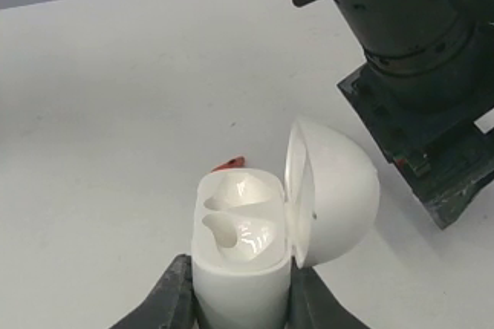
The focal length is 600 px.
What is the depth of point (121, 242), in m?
0.398
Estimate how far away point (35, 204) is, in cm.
42.4
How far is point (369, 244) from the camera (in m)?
0.399
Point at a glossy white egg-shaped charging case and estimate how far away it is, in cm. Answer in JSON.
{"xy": [256, 222], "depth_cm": 12.8}
